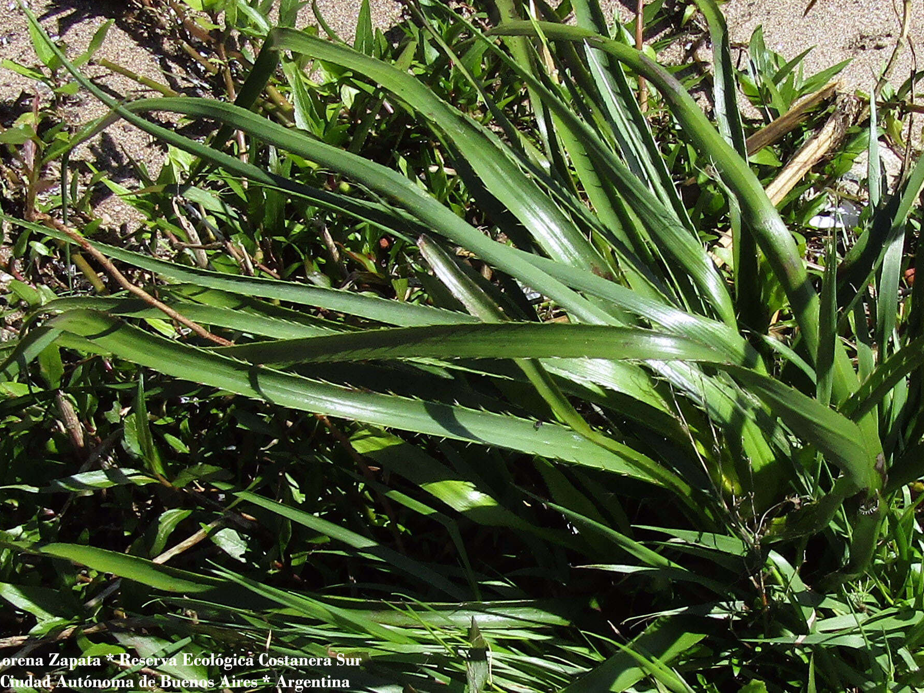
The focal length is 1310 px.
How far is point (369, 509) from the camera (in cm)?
117.0
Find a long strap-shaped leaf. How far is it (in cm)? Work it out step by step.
Pixel: (339, 397)
Endpoints: (54, 327), (653, 480)
Size in pixels = sqrt((653 - 54)^2 + (480 - 327)^2) = 618 px
Physical size: about 46.0 cm
Distance = focal length * physical size / size in pixels = 1310 * 46.0 / 618 = 97.5 cm
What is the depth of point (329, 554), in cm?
117.7
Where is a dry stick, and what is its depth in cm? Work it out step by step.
Pixel: (130, 285)
Endpoints: (42, 214), (231, 344)
Size in pixels = sqrt((231 - 42)^2 + (344 - 214)^2) = 229 px
Physical size: about 18.4 cm
Distance = focal length * physical size / size in pixels = 1310 * 18.4 / 229 = 105.3 cm
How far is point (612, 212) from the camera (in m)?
1.111
